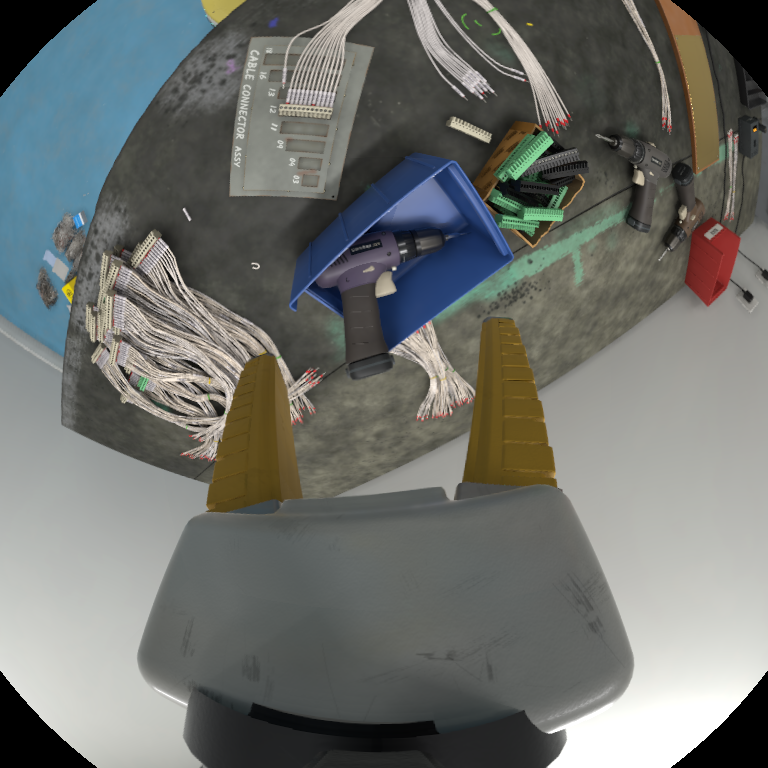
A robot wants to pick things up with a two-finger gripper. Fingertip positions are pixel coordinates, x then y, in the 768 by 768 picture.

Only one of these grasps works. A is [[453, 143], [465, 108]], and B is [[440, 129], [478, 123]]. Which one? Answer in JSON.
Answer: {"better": "A", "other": "slips"}

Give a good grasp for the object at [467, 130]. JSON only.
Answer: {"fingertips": [[451, 143], [484, 116]]}

